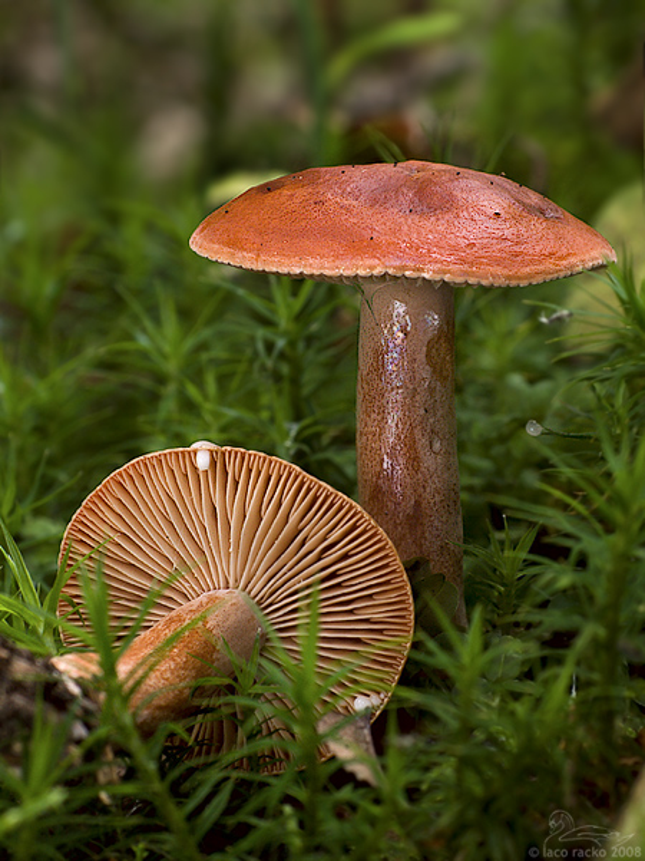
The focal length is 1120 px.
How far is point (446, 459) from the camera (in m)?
0.21
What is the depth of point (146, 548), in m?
0.21
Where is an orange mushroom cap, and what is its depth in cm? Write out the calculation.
Location: (400, 227)
Edges: (202, 221), (607, 241)
Size in pixels = sqrt((607 - 202)^2 + (241 - 221)^2) = 405 px
Real size: about 6.7 cm
Distance = focal length * real size / size in pixels = 1120 * 6.7 / 405 = 18.5 cm
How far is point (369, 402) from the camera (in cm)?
21.5
